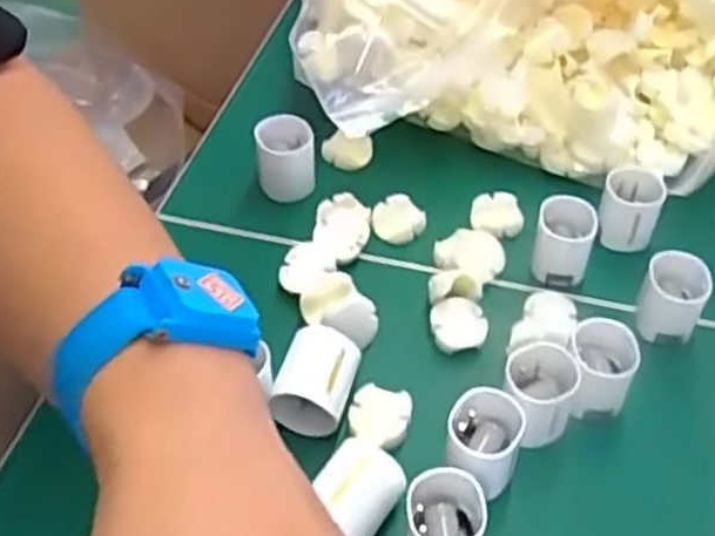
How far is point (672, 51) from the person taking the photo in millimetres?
498

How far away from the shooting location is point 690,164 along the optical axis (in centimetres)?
46.1

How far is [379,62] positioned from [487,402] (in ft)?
0.63

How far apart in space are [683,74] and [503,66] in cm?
11.8

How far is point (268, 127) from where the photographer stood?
1.475 ft

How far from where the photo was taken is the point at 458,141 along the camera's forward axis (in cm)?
48.4

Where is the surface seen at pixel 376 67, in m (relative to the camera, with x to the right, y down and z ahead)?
(0.010, -0.105, 0.442)

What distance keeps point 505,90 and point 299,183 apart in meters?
0.12

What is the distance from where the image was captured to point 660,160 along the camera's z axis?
45.8cm

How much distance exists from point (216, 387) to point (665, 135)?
1.028ft

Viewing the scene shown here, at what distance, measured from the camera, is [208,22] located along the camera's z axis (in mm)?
938

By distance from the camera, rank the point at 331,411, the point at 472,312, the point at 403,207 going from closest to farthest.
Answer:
the point at 331,411 < the point at 472,312 < the point at 403,207

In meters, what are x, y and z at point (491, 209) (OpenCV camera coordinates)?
(0.072, -0.032, 0.455)

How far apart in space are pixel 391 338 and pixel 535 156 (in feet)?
0.48

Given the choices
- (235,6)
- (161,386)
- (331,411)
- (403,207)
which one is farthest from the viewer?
(235,6)

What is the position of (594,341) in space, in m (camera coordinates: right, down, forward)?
(0.104, 0.032, 0.369)

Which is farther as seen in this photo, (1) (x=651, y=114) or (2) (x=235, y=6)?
(2) (x=235, y=6)

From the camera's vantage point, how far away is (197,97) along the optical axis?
102.1cm

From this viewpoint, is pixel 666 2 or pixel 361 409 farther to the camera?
pixel 666 2

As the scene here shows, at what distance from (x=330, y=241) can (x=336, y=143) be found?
7.9 cm

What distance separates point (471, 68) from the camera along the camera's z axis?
45.1 centimetres

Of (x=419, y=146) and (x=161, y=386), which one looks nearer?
(x=161, y=386)

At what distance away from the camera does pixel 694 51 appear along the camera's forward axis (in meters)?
0.49
